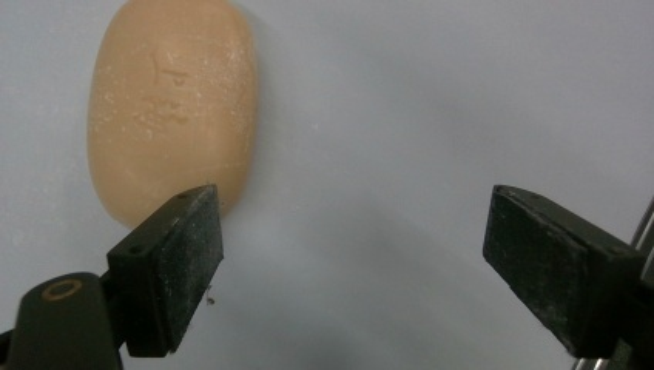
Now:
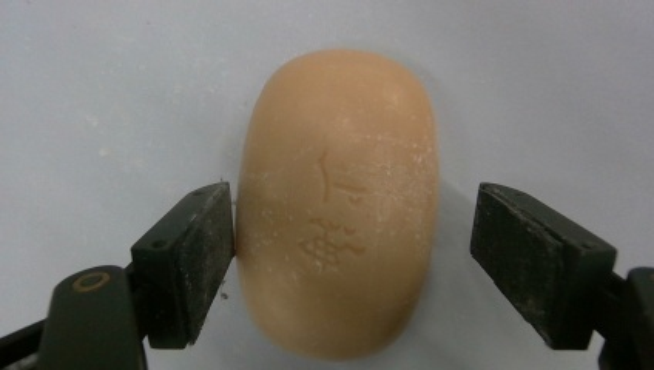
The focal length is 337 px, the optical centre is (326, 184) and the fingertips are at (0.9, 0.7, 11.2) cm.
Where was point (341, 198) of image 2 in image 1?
[168, 80]
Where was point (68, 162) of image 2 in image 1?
out of view
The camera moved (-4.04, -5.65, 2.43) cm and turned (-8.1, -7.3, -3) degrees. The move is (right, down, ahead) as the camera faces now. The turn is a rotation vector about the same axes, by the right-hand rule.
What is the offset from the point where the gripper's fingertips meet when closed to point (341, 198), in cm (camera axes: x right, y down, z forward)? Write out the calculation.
Same point in image 1: (168, 80)
Lens distortion: small
With the camera's turn undone = (168, 80) rotated by (8.1, 7.3, 3) degrees = (217, 25)
Disparity in y = 25 - 198 = -173 px
Pixels from centre = 25 - 184 = -159 px
Depth = (focal length · move down - pixels from centre · move ahead) / disparity = (337 · (-5.65) - (-159) · 2.43) / (-173) = (-1904.05 - (-386.37)) / (-173) = -1517.68 / (-173) = 8.8 cm
Right of the camera = (x - centre x) · depth / focal length = (341 - 326) · 8.8 / 337 = 0.4 cm
Down from the camera = (y - centre y) · depth / focal length = (198 - 184) · 8.8 / 337 = 0.4 cm
Offset = (right, down, depth) - fingertips = (0.4, 0.4, 8.8) - (0.9, 0.7, 11.2) = (-0.5, -0.3, -2.4) cm
If I closed now, would that point be between the fingertips? maybe
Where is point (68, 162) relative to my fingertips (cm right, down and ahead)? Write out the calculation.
Same point in image 1: out of view, so can't triangulate
Estimated depth ≈ 12.0 cm
Right of the camera = (x - centre x) · depth / focal length = (68 - 326) · 12.0 / 337 = -9.2 cm
Down from the camera = (y - centre y) · depth / focal length = (162 - 184) · 12.0 / 337 = -0.8 cm
Offset = (right, down, depth) - fingertips = (-9.2, -0.8, 12.0) - (0.9, 0.7, 11.2) = (-10.1, -1.5, 0.8) cm
If I closed now, would that point be between the fingertips? no
